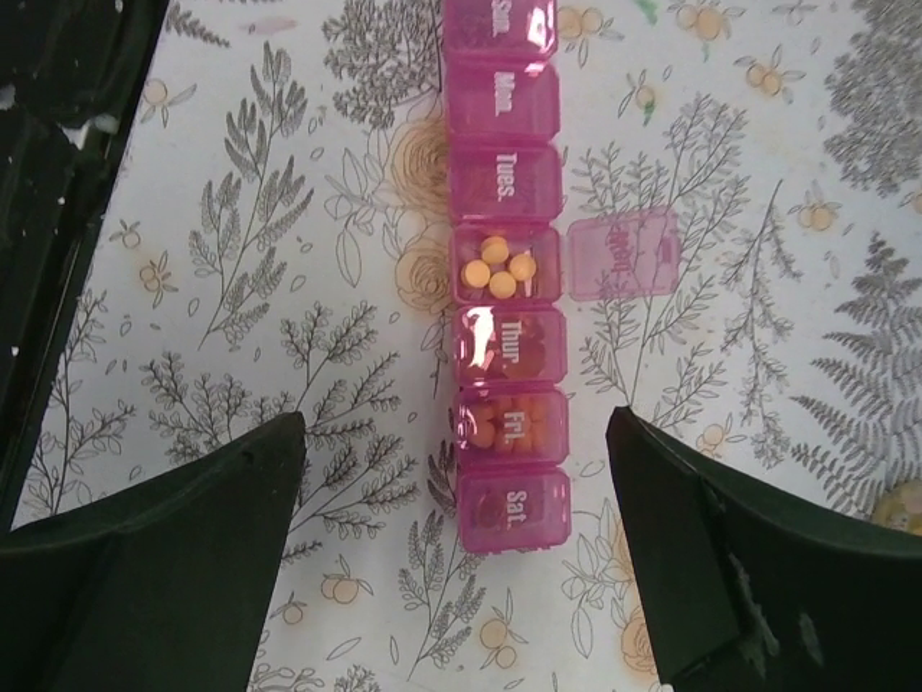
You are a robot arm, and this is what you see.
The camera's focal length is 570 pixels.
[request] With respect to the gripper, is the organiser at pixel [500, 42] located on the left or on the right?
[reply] right
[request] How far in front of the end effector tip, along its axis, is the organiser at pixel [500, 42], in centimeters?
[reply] 12.3 cm
